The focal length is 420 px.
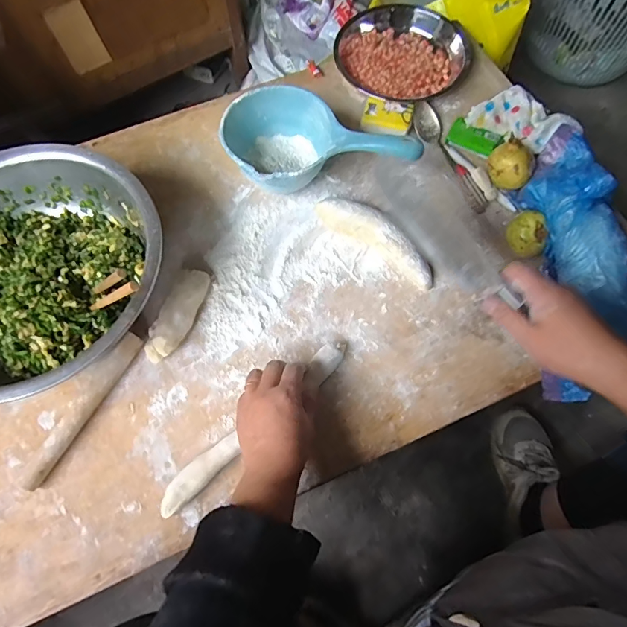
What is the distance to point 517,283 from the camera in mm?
383

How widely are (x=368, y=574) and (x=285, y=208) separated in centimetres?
60.2

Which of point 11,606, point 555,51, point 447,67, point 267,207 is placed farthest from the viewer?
point 555,51

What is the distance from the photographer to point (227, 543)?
0.323 metres

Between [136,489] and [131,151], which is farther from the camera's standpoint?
[131,151]

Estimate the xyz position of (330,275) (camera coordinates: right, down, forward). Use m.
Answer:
(0.023, -0.050, 0.568)

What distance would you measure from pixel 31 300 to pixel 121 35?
621 mm

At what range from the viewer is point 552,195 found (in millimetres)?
525

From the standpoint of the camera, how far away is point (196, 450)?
0.487 meters

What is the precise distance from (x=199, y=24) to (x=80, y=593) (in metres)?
1.002

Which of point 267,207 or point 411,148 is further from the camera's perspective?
point 267,207

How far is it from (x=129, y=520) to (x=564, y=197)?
2.042ft

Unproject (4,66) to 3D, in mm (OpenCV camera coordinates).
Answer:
(-555, -443, 762)

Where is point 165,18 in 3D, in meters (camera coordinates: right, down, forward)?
(-0.292, -0.584, 0.840)

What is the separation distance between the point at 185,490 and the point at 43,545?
163mm

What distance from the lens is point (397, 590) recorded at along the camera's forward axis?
691mm

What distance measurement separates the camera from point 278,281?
56.6 cm

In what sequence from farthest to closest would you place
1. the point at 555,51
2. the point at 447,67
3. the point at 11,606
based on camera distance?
the point at 555,51, the point at 447,67, the point at 11,606

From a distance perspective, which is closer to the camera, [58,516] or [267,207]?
[58,516]

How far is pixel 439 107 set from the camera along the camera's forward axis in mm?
673

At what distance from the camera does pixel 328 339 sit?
534 millimetres

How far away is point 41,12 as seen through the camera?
2.375ft

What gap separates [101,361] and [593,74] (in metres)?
1.242
